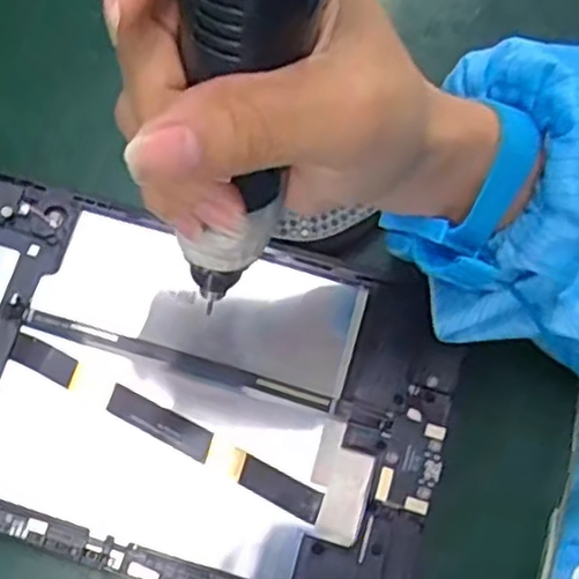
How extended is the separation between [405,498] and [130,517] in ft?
0.36

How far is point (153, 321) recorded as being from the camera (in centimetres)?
37.3

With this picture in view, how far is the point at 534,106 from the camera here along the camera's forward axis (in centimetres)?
27.7

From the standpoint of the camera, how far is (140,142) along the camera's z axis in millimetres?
184

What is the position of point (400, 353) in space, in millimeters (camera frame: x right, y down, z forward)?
(45, 28, 328)

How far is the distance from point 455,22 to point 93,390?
0.27 metres

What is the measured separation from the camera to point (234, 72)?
7.57 inches

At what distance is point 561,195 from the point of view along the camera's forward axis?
265 millimetres

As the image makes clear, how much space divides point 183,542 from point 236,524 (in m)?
0.02

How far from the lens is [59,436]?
297mm

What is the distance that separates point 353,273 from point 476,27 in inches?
6.80

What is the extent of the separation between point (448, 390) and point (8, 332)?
18.6 cm

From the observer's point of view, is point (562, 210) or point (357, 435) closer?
point (562, 210)

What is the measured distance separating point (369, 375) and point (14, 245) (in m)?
0.16

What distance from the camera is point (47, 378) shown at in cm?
30.4

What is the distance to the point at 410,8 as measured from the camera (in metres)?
0.42

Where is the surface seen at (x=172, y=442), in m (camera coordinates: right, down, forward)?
(-0.048, 0.062, 0.300)

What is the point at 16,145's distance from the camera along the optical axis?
0.36 metres

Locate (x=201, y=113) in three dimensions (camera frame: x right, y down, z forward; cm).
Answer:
(-2.2, -4.1, 18.7)
